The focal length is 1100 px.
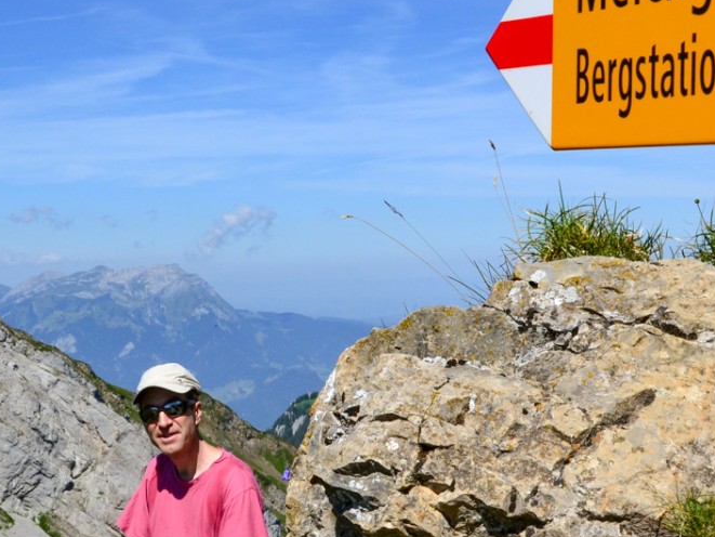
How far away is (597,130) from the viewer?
382cm

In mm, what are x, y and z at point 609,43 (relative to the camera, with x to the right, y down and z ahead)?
(857, -755, 3756)

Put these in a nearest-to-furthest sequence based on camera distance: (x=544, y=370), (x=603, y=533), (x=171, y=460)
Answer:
(x=603, y=533) < (x=544, y=370) < (x=171, y=460)

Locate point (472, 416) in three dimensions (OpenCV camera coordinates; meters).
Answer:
(0.61, 0.79, 5.77)

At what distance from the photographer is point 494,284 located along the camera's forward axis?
7.25 m

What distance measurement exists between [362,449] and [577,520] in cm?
115

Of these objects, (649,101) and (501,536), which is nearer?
(649,101)

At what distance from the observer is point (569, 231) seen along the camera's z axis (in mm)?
7511

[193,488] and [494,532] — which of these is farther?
[193,488]

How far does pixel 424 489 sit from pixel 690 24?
2.80 m

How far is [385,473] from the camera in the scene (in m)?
5.54

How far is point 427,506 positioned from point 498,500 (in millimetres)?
354

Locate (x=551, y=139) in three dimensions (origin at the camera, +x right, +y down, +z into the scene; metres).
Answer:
(0.70, -0.46, 3.98)

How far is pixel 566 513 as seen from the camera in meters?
5.35

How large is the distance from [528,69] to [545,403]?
2.36 metres

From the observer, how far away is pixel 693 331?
611cm

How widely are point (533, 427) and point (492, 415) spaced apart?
229 mm

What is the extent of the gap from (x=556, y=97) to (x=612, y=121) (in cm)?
28

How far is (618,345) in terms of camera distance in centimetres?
620

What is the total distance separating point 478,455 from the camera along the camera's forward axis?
560cm

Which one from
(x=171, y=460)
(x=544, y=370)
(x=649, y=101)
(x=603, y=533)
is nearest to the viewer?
(x=649, y=101)

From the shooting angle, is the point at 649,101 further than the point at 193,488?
No

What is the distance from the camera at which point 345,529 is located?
6315mm
